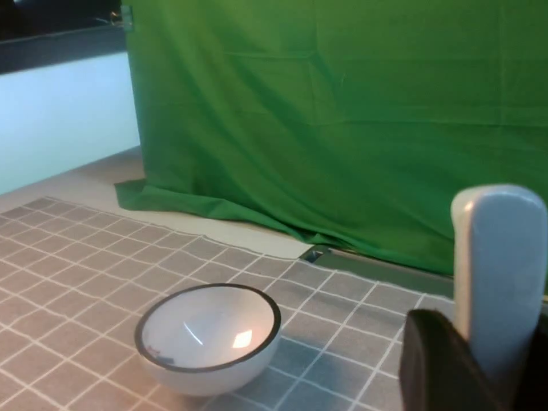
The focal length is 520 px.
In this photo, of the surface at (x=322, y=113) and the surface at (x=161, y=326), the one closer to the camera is the surface at (x=161, y=326).
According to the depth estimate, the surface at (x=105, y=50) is 168.7 centimetres from the camera.
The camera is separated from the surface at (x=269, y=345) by 37.4 centimetres.
